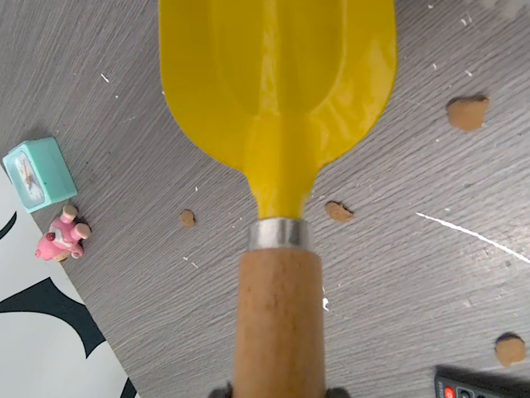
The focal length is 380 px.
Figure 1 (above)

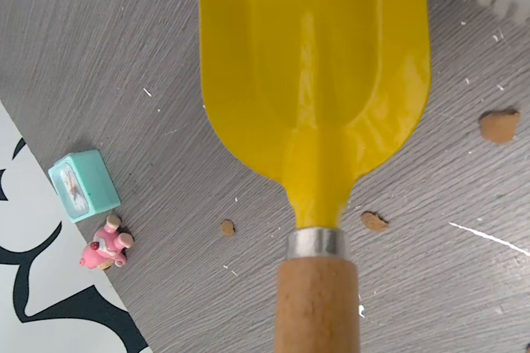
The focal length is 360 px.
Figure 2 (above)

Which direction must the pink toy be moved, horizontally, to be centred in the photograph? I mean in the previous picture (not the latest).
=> Right
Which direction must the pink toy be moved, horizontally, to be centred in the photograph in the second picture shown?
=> Right
